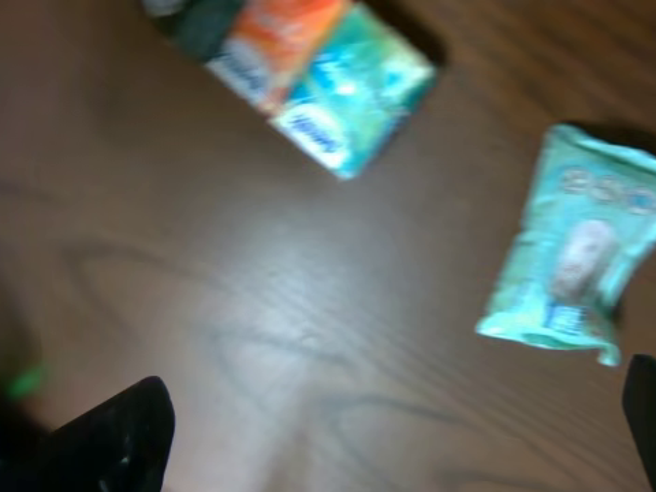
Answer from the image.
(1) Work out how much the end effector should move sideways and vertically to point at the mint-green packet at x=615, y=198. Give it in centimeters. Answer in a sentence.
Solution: To aim the arm at the mint-green packet at x=615, y=198, jog it 11.1 cm to the right and 0.2 cm up.
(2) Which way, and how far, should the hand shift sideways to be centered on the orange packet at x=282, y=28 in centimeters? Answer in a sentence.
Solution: To line the gripper up with the orange packet at x=282, y=28, it needs to move 5.2 cm to the left.
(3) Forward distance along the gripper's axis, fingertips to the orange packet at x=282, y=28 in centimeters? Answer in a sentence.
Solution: Along where the gripper points, the separation between its tips and the orange packet at x=282, y=28 is 17.1 cm.
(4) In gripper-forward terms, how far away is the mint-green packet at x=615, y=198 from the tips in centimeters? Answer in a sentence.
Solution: The approach depth from the fingertips to the mint-green packet at x=615, y=198 is about 13.4 cm.
